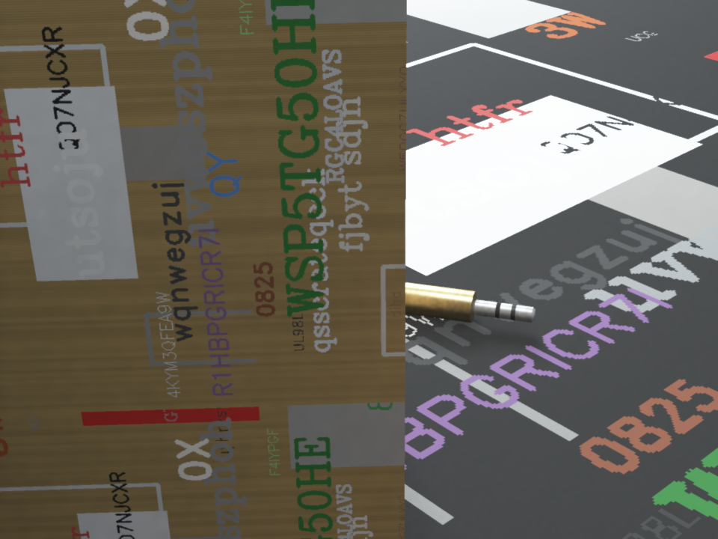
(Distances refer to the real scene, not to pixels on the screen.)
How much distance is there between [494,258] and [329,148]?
176 millimetres

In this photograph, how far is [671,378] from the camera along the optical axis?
0.243 meters

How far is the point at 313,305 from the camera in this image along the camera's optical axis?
0.128 metres

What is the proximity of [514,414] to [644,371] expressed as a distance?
3.3 centimetres

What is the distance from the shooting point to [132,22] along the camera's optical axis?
112mm

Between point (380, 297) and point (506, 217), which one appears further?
point (506, 217)

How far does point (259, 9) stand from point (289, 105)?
1.0 centimetres

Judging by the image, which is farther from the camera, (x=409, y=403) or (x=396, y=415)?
(x=409, y=403)

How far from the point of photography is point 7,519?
0.142 metres

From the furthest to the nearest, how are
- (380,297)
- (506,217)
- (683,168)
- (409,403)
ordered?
(683,168) → (506,217) → (409,403) → (380,297)

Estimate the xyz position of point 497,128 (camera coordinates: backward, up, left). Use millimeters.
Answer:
(-367, 45, -44)

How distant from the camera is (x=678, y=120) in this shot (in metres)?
0.371

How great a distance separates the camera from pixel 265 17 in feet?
0.369

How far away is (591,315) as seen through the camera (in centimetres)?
26.6

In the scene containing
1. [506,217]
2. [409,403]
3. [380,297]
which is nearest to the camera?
[380,297]

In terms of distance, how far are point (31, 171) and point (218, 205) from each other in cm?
1.9

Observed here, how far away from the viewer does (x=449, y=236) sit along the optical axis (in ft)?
0.990

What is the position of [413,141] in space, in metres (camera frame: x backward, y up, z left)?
(-0.359, 0.040, -0.017)

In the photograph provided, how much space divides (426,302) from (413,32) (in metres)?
0.219

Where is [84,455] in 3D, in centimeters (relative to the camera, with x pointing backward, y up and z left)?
(-13.7, -2.2, 3.3)

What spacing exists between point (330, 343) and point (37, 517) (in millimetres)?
44

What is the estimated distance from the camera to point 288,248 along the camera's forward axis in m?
0.125
